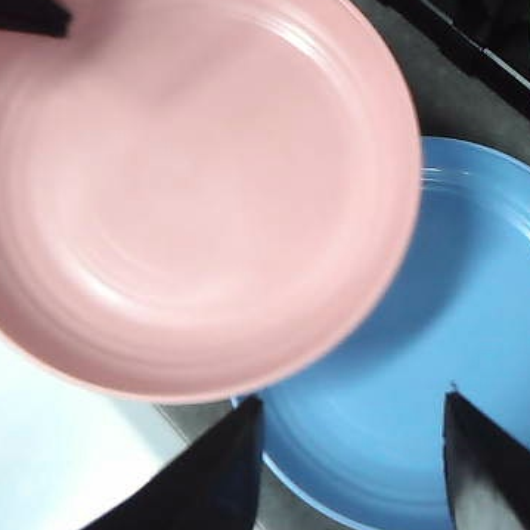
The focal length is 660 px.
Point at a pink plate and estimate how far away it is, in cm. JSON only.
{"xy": [167, 164], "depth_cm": 27.9}
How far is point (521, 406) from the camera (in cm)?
33.0
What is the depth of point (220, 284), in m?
0.275
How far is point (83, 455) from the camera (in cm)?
33.2
